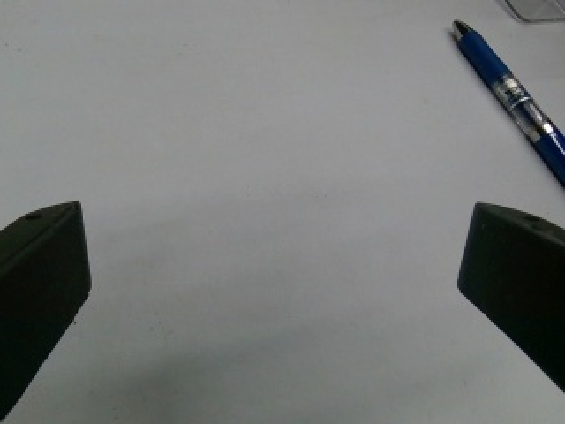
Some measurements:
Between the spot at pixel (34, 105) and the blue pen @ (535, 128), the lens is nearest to the spot at pixel (34, 105).
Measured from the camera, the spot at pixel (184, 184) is 15.8 cm away.
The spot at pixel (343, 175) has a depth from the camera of 17.8 cm.
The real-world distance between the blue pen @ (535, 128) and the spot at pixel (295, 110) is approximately 12.5 cm.
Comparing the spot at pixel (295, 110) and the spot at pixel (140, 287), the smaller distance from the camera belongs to the spot at pixel (140, 287).
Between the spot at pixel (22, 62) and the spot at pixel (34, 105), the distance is 3.0 cm.
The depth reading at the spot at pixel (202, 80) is 19.2 cm.
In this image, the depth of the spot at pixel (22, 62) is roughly 17.5 cm.
